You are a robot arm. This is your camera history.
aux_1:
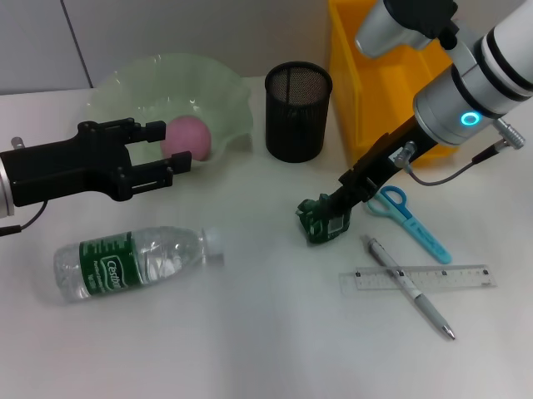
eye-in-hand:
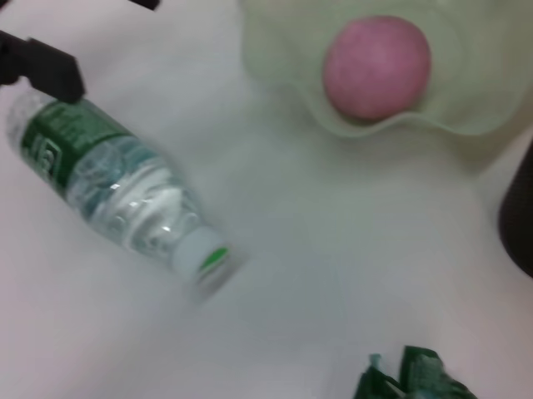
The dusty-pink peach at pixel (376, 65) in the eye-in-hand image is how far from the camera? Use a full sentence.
As far as I can tell, the dusty-pink peach at pixel (376, 65) in the eye-in-hand image is 28.8 cm from the camera.

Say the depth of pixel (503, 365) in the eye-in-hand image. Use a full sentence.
Pixel (503, 365) in the eye-in-hand image is at a depth of 25.3 cm.

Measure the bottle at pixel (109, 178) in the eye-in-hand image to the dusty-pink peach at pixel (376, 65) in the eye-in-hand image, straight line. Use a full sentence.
A string stretched from the bottle at pixel (109, 178) in the eye-in-hand image to the dusty-pink peach at pixel (376, 65) in the eye-in-hand image would measure 16.4 cm.

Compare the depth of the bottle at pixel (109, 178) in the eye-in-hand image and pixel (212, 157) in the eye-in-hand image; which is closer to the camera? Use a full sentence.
Of the two, the bottle at pixel (109, 178) in the eye-in-hand image and pixel (212, 157) in the eye-in-hand image, the one nearest the camera is the bottle at pixel (109, 178) in the eye-in-hand image.

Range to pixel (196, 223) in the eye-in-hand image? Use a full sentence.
The scene depth at pixel (196, 223) in the eye-in-hand image is 27.9 cm.

